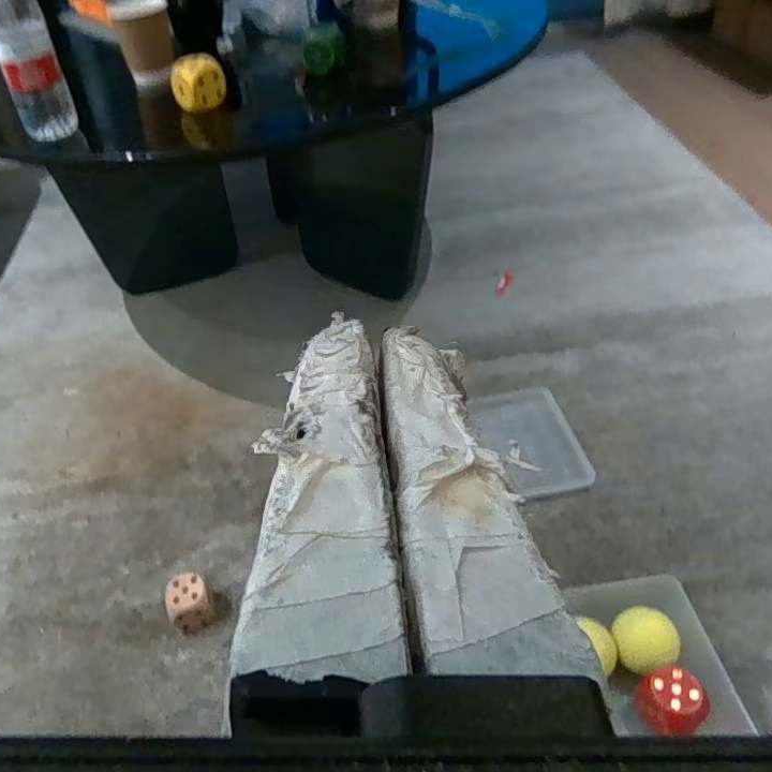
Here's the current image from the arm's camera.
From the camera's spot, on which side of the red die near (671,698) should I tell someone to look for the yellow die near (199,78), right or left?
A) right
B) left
B
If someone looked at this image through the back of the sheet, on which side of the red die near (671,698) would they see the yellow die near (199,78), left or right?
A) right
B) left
A
